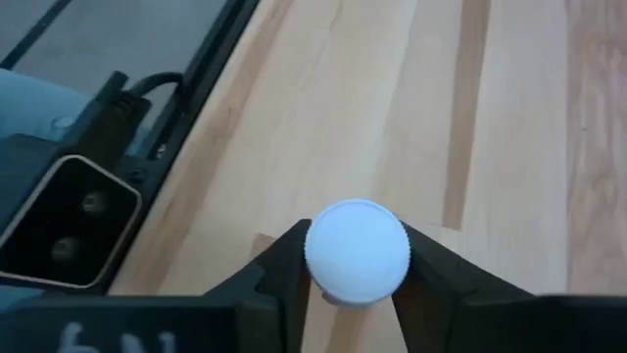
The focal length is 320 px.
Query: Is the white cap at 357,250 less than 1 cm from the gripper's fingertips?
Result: nope
